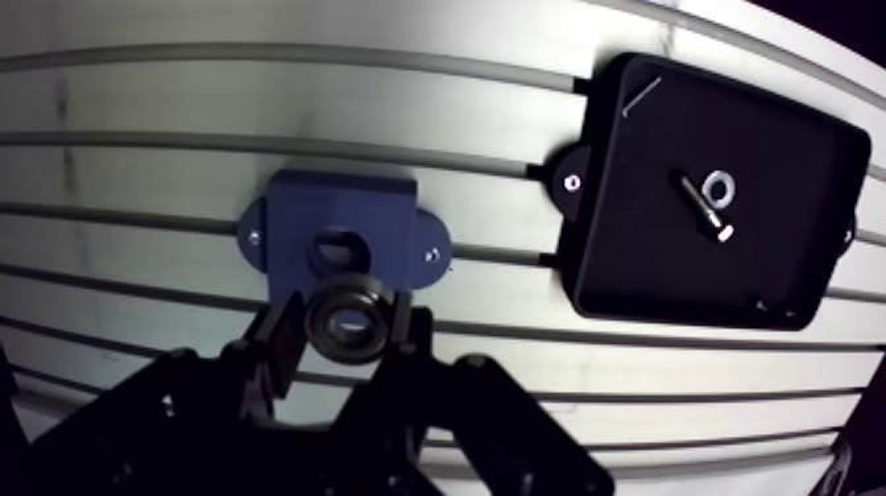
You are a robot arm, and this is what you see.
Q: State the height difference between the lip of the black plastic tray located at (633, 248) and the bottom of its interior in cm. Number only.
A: 1.9
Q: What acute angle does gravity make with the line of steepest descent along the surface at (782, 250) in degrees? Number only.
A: 90
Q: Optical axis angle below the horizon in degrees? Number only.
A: 66
